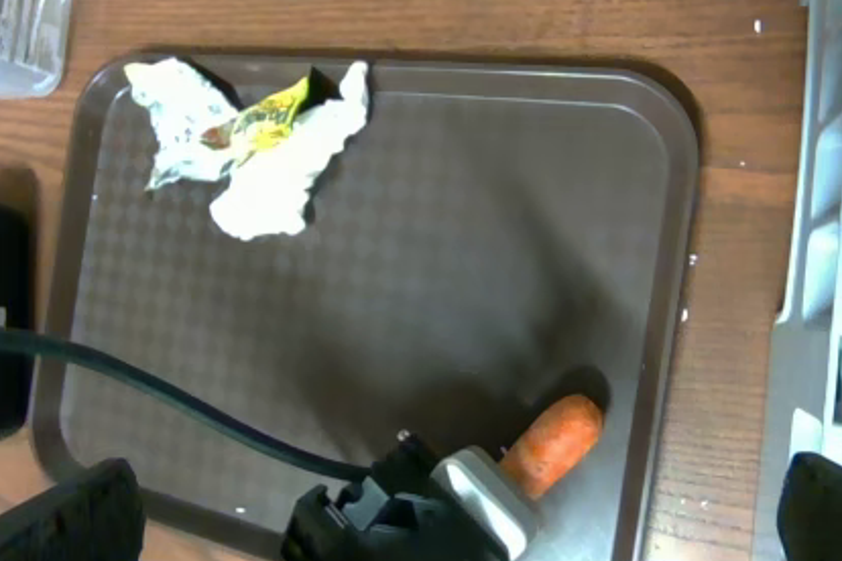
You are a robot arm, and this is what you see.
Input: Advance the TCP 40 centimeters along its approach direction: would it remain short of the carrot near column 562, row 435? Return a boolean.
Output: false
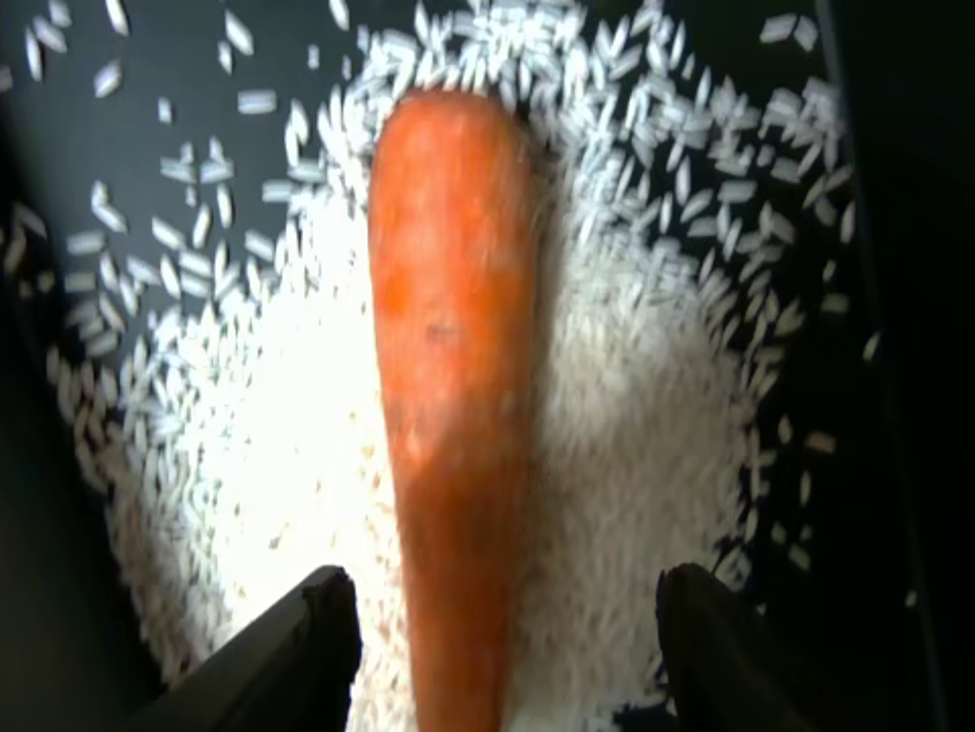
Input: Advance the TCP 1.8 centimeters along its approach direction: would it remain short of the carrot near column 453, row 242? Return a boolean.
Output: true
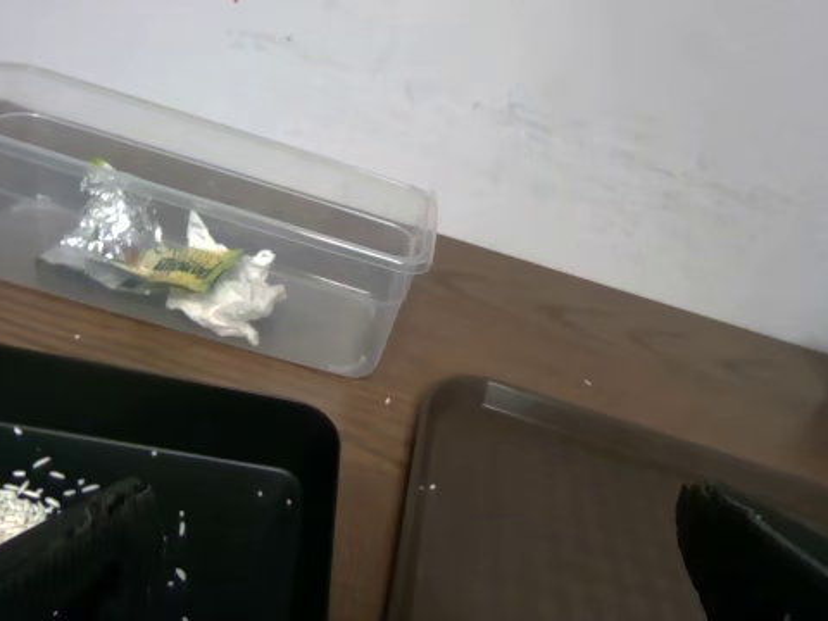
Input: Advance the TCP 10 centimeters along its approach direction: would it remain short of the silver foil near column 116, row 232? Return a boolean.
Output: true
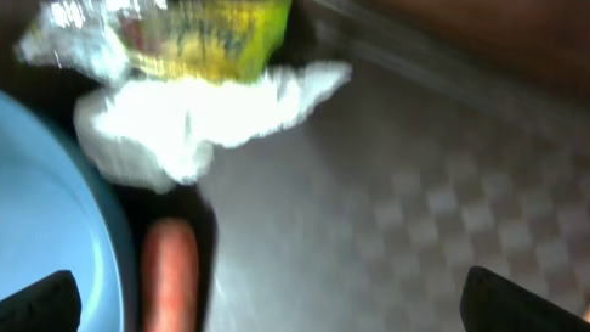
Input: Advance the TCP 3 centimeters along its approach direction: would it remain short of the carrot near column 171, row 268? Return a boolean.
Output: true
